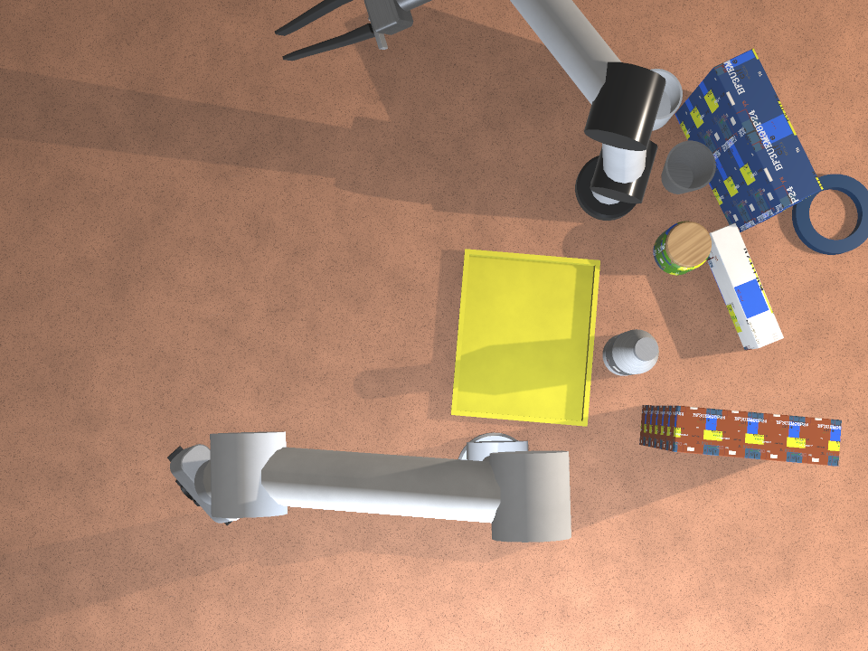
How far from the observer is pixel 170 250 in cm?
208.7

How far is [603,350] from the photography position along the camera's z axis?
2.072 m

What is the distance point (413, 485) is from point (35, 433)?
0.796 metres

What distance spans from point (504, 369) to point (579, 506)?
22.4cm

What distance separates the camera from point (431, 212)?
2.089m

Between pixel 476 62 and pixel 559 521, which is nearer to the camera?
pixel 559 521

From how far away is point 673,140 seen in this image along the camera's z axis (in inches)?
82.44

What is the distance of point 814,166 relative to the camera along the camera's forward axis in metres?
2.092

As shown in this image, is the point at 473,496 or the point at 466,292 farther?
the point at 466,292

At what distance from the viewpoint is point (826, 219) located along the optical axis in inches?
82.19

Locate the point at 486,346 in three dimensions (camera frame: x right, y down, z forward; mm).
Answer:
(76, 31, 2076)

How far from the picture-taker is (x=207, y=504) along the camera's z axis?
1.694 m

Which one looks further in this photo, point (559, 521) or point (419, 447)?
point (419, 447)

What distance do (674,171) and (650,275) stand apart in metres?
0.154

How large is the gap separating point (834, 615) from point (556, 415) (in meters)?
0.486

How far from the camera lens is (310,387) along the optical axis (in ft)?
6.811

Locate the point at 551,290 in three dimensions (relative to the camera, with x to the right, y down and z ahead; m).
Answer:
(0.170, -0.050, 2.080)
